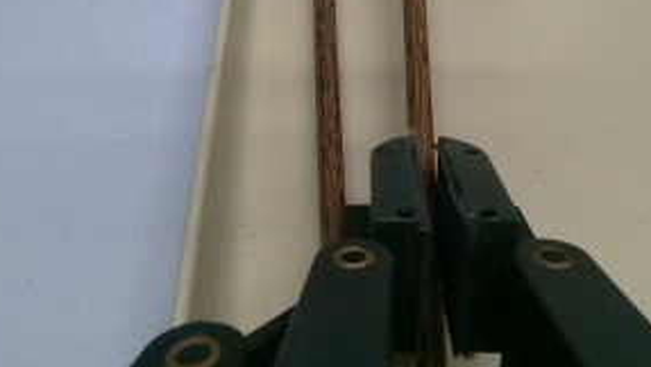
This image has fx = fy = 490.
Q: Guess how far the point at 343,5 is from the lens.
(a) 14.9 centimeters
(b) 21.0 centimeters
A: (a) 14.9 centimeters
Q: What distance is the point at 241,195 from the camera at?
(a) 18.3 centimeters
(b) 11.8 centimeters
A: (b) 11.8 centimeters
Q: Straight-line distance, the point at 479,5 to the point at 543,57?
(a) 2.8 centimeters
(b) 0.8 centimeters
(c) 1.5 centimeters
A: (a) 2.8 centimeters
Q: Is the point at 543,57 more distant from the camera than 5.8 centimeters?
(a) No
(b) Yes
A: (b) Yes
